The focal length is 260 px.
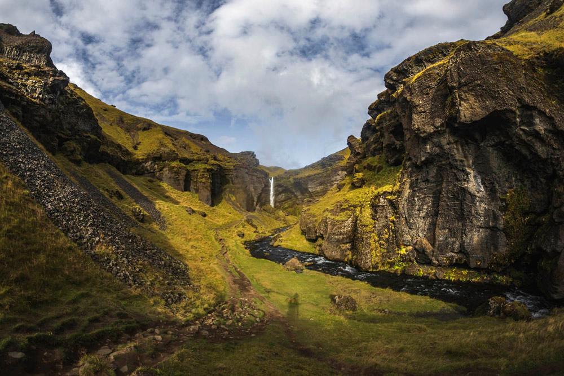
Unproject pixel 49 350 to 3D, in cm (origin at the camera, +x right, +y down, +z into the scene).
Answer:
(-988, 692, 1086)

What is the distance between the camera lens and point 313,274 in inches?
1623

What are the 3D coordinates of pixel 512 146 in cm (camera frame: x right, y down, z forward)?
(3402, -616, 3775)

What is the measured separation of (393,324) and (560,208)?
1076 inches

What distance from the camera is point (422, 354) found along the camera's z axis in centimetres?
1435

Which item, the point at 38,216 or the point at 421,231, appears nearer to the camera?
the point at 38,216

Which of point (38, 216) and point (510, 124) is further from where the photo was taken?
point (510, 124)

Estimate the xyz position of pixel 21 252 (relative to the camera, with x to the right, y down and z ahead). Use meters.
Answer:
(-15.95, 3.94, 15.66)

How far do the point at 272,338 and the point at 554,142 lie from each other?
145 ft

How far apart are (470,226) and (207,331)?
42.4 metres

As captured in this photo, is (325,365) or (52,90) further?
(52,90)

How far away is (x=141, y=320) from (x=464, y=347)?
18874 millimetres

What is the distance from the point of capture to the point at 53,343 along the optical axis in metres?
11.3

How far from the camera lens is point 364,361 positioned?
14.3m

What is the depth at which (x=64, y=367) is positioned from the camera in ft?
34.2

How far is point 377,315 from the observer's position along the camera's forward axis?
83.6ft

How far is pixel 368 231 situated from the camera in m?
51.1

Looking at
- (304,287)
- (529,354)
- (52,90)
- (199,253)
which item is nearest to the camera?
(529,354)

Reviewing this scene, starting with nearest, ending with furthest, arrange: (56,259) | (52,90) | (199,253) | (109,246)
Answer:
(56,259) < (109,246) < (199,253) < (52,90)

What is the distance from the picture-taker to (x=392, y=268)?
44312 mm

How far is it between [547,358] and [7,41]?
89.4m

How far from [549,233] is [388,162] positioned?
36.4 m

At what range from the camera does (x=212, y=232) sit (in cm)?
6178
